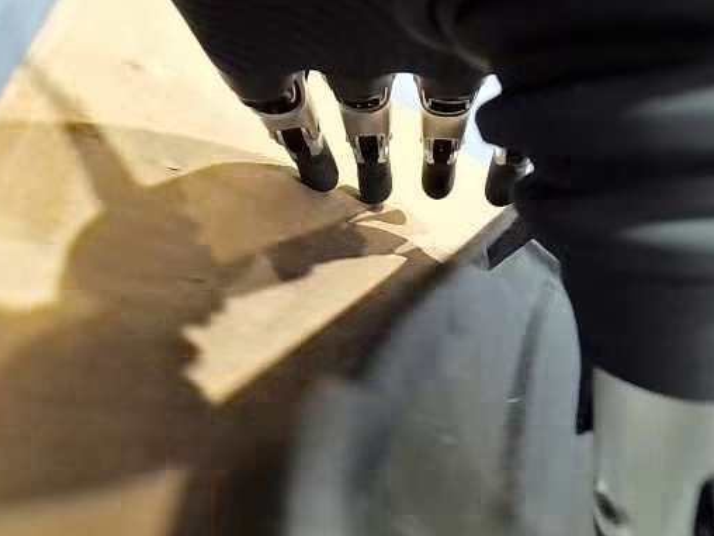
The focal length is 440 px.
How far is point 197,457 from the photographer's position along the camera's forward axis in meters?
0.099

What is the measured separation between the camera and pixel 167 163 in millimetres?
138

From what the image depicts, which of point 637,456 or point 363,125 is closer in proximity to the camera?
point 637,456

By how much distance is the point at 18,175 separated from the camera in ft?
0.373

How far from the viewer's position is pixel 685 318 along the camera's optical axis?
5.1cm

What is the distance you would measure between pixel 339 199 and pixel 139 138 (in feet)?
0.219

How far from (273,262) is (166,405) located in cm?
5.2

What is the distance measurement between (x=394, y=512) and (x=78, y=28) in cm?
16.8

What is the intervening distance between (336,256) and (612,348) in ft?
0.348

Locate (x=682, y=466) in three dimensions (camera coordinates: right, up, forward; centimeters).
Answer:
(4.8, -3.0, 6.0)

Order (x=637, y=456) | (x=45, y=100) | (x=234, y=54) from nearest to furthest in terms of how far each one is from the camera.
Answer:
(x=637, y=456) < (x=234, y=54) < (x=45, y=100)

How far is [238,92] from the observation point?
11.4cm

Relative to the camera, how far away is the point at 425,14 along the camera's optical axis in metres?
0.065

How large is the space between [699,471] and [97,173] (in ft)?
0.476

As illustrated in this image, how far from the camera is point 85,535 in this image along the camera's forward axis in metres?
0.083

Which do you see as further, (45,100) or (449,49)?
(45,100)

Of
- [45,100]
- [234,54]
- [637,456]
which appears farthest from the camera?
[45,100]

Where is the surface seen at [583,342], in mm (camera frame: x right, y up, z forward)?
(36, -12, 67)

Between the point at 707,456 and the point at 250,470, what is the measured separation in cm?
9.0

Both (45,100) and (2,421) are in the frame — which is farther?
(45,100)

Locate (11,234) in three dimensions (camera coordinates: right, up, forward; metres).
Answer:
(-0.076, 0.007, 0.106)

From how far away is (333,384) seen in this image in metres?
0.128

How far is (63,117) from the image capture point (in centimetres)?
12.7
